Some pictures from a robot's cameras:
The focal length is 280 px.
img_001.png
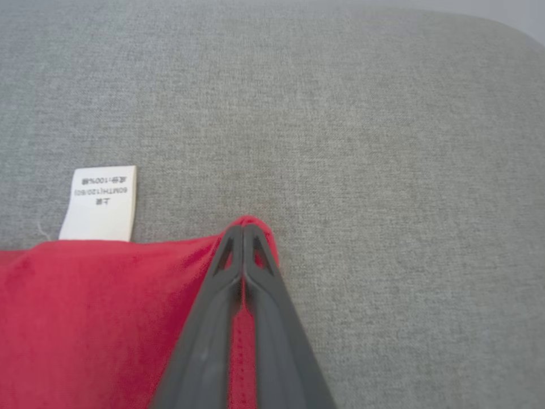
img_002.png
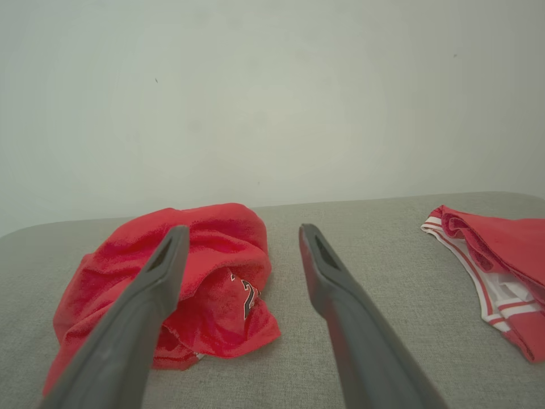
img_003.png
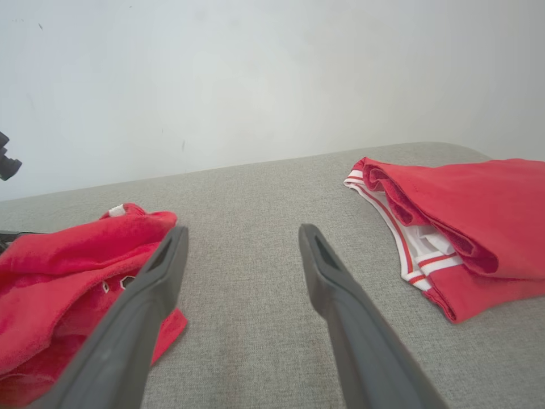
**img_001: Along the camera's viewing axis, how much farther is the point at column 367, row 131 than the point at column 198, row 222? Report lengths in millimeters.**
28

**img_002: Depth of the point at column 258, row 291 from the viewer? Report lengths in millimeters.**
247

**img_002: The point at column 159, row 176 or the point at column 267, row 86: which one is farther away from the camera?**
point at column 159, row 176

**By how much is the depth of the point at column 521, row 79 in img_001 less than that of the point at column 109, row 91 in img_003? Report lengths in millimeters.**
323

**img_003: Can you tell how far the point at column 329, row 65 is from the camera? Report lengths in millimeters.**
509

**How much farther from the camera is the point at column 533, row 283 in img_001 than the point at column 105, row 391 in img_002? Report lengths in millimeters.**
77

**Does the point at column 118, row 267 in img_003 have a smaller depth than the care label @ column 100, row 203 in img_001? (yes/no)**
no

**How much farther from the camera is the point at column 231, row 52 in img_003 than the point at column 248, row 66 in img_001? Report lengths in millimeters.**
339

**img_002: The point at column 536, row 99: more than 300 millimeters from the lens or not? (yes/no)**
yes

